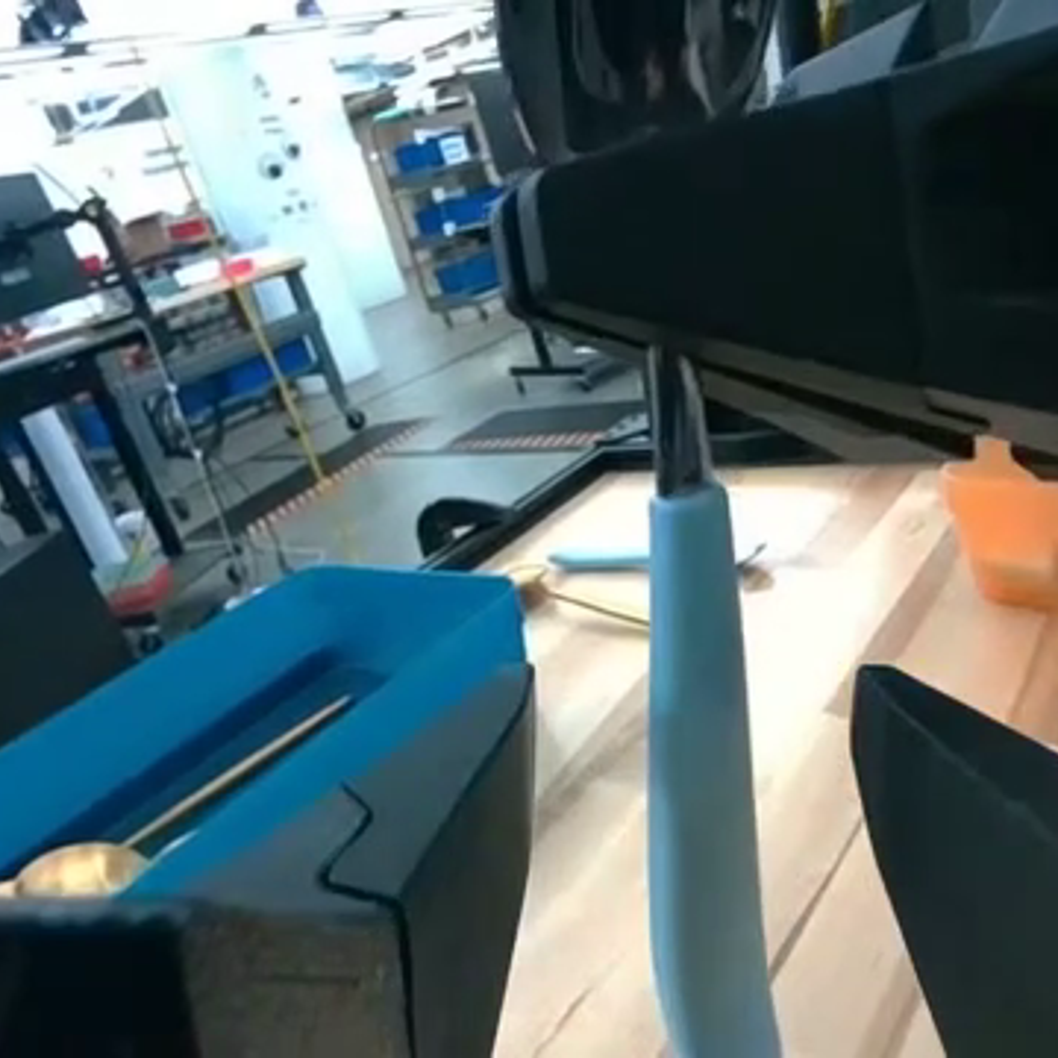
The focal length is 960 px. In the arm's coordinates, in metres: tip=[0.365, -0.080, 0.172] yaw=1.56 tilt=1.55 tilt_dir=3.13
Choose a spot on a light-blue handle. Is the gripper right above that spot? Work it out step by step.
Light-blue handle: pixel (703, 771)
Spot straight below the gripper: (698, 703)
Gap right in the picture ≈ -0.001 m
Gap up in the picture ≈ -0.004 m
Picture right, in the arm's axes = (cos(yaw), sin(yaw)) = (cos(1.56), sin(1.56)) = (0.011, 1.000)
Picture up, in the arm's axes = (-sin(yaw), cos(yaw)) = (-1.000, 0.011)
Move = gap right · picture right + gap up · picture up = -0.001 · (0.011, 1.000) + (-0.004) · (-1.000, 0.011) = (0.004, -0.001) m
Goal = tip + move = (0.365, -0.080) + (0.004, -0.001) = (0.369, -0.081) m
Distance to move = √(0.004² + (-0.001)²) = 0.004 m
Lined up (within 0.02 m)? 0.004 < 0.02, so yes
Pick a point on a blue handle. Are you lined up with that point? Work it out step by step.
Blue handle: pixel (686, 574)
Spot straight below the gripper: (698, 703)
Gap right in the picture ≈ 0.002 m
Gap up in the picture ≈ -0.003 m
Picture right, in the arm's axes = (cos(yaw), sin(yaw)) = (cos(1.56), sin(1.56)) = (0.011, 1.000)
Picture up, in the arm's axes = (-sin(yaw), cos(yaw)) = (-1.000, 0.011)
Move = gap right · picture right + gap up · picture up = 0.002 · (0.011, 1.000) + (-0.003) · (-1.000, 0.011) = (0.003, 0.002) m
Goal = tip + move = (0.365, -0.080) + (0.003, 0.002) = (0.368, -0.078) m
Distance to move = √(0.003² + 0.002²) = 0.004 m
Lined up (within 0.02 m)? 0.004 < 0.02, so yes
